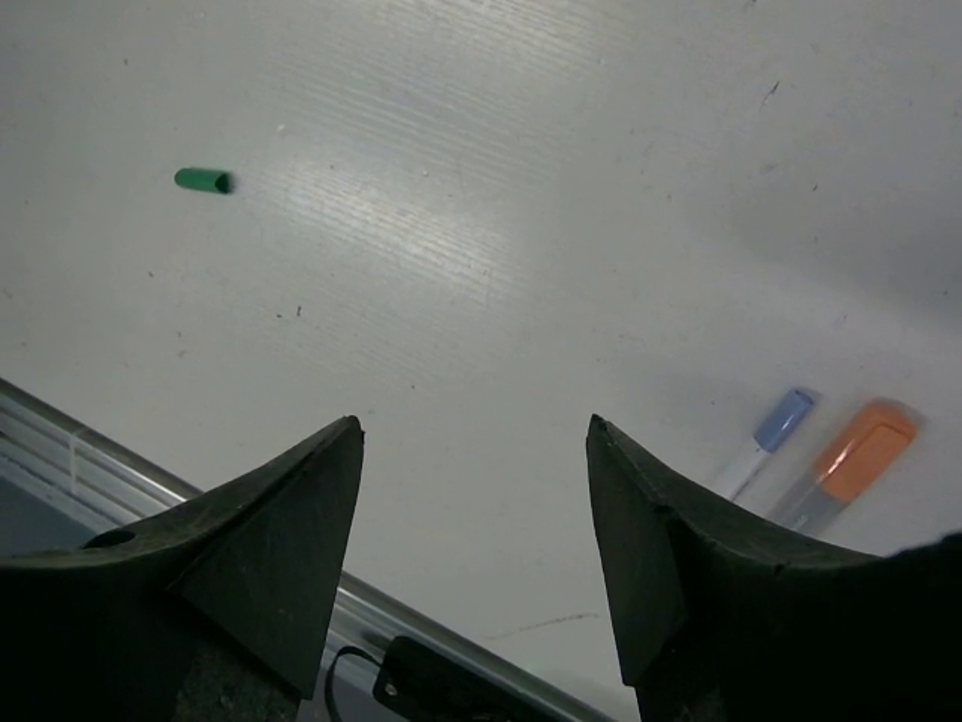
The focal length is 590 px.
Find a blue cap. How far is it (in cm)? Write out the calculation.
Position in the image: (797, 402)
Opposite edges: (761, 445), (805, 394)
Span in the image = √((805 - 761)² + (445 - 394)²) = 67 px
True span ≈ 3.3 cm
Distance from the camera = focal length × true span / span in the image = 590 × 3.3 / 67 = 29.1 cm
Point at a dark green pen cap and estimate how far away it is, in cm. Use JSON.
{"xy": [196, 179], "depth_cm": 34.2}
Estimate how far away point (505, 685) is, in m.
0.406
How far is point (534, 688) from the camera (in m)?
0.401
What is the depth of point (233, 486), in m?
0.100
